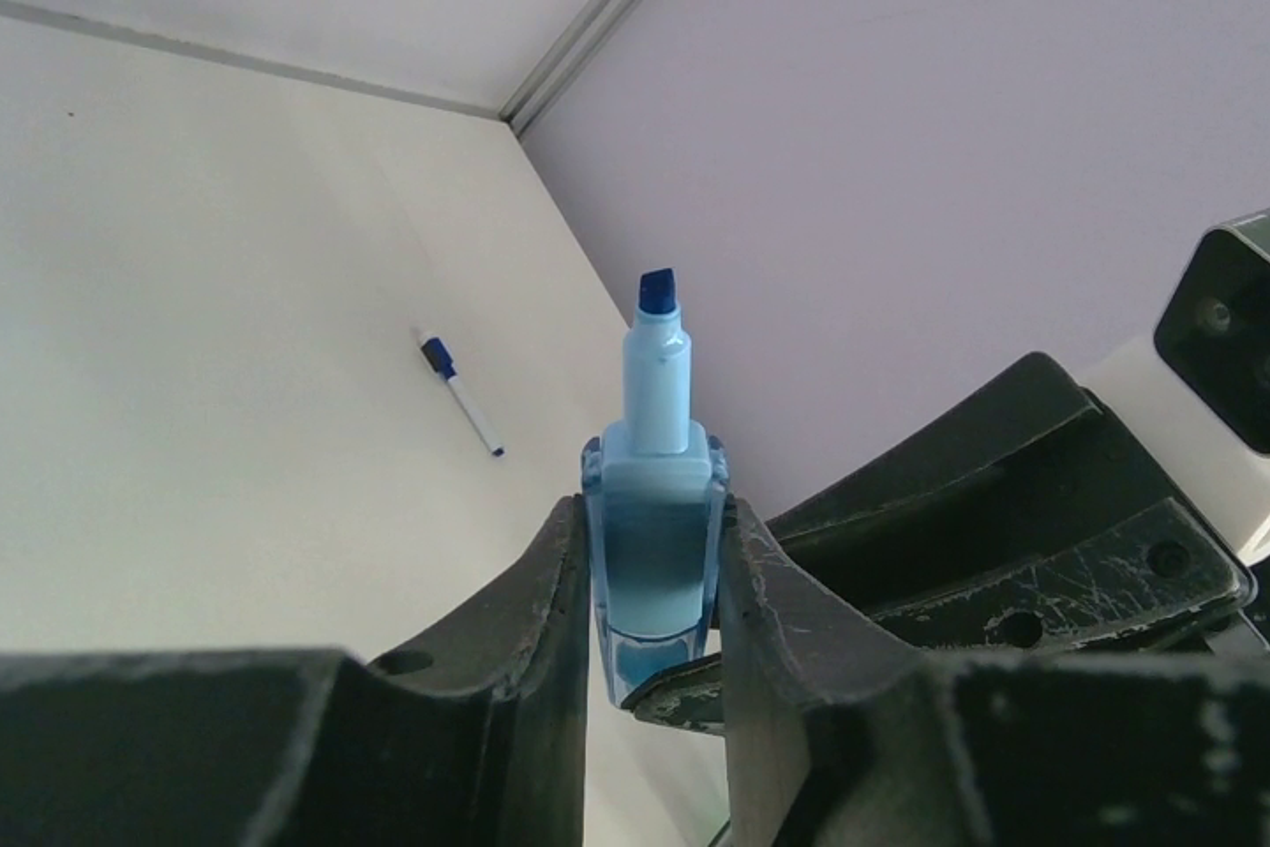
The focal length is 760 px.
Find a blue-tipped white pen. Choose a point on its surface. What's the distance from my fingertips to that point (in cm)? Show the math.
Where the fingertips would meet: pixel (659, 516), depth ≈ 14.9 cm
Blue-tipped white pen: pixel (431, 344), depth ≈ 58.3 cm
Ahead = object depth − fingertip depth = 58.3 − 14.9 = 43.4 cm
Right of the fingertips ≈ -18.0 cm
Down from the fingertips ≈ -8.0 cm
Total distance = √(ahead² + right² + down²) = √(43.4² + (-18.0)² + (-8.0)²) = 47.7 cm
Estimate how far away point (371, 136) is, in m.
0.673
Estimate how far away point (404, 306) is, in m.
0.597
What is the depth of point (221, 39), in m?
0.596
